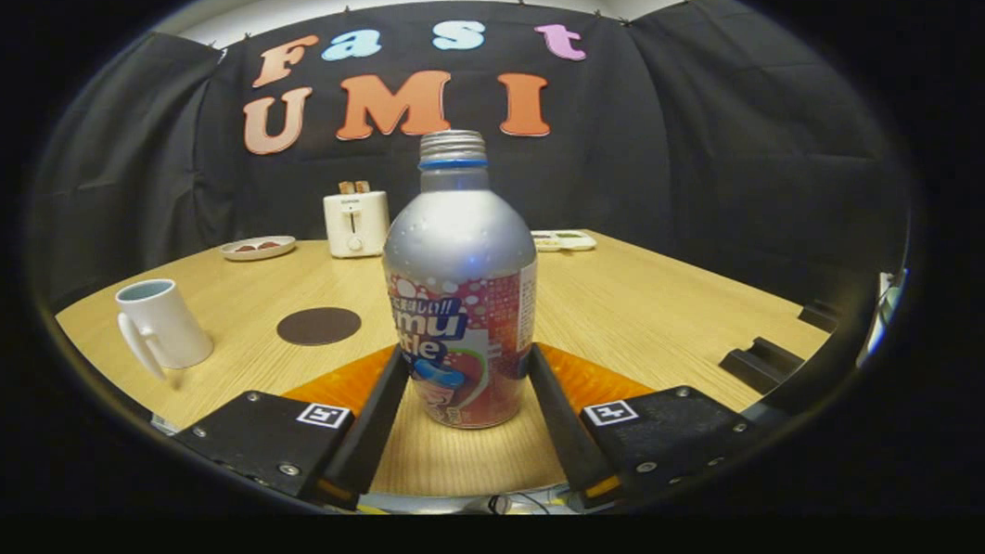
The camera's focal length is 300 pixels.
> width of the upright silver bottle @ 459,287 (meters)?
Around 0.059 meters, I'd say.
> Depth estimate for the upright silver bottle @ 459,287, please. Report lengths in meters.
Approximately 0.106 meters.
